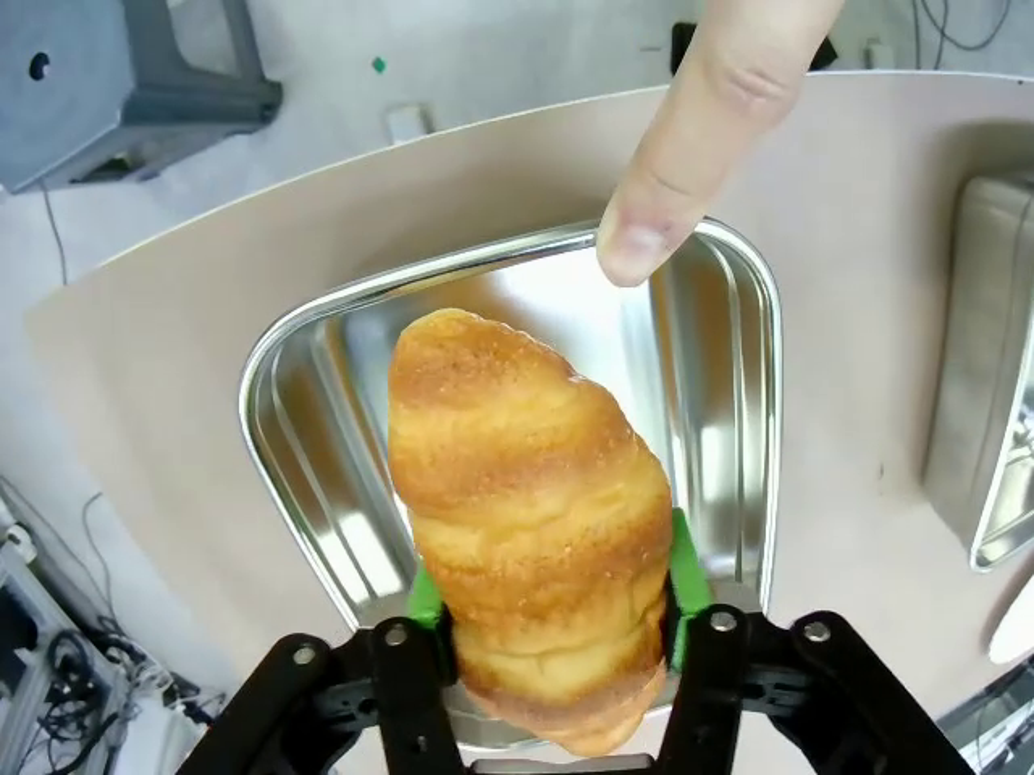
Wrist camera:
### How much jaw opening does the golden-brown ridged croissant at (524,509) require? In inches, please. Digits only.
2.1

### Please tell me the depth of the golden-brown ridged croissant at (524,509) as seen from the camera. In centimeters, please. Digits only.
10.4

